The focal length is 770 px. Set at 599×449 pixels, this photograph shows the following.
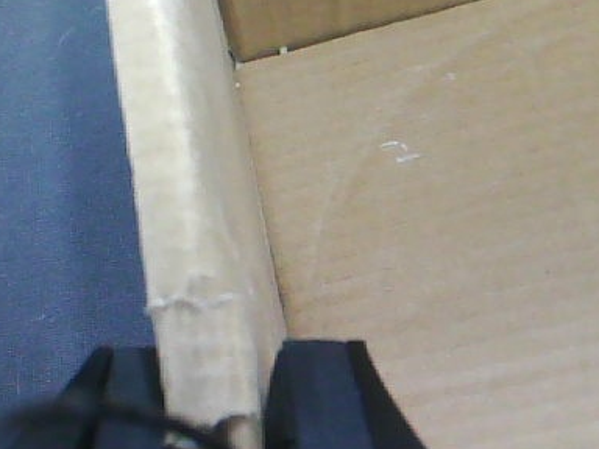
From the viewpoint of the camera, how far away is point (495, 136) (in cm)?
31.4

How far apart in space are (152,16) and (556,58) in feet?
0.79

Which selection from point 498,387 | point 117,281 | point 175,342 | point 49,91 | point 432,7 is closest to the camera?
point 175,342

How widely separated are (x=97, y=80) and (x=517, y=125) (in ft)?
1.00

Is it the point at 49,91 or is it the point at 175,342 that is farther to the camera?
the point at 49,91

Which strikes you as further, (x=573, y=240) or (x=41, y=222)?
(x=41, y=222)

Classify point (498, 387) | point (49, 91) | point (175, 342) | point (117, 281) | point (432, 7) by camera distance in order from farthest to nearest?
point (49, 91) → point (117, 281) → point (432, 7) → point (498, 387) → point (175, 342)

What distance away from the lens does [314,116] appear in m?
0.32

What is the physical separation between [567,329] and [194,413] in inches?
8.70

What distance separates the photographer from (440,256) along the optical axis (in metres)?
0.29

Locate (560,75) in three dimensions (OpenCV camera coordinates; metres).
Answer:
(0.104, -0.060, 0.322)

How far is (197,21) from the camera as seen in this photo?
0.15 m

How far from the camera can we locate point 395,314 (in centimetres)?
28.7

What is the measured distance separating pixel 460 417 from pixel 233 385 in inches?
7.64

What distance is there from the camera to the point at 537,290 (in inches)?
11.49

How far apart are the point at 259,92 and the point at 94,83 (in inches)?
9.07

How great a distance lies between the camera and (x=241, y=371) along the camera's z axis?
97mm

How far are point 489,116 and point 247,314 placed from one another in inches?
9.22

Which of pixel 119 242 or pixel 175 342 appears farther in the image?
pixel 119 242

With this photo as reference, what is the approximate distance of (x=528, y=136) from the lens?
0.31m

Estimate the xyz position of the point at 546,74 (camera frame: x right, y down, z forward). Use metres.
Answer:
(0.099, -0.061, 0.322)

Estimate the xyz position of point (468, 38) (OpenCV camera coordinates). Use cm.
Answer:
(7.0, -7.8, 33.0)

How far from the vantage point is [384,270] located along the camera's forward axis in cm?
29.3
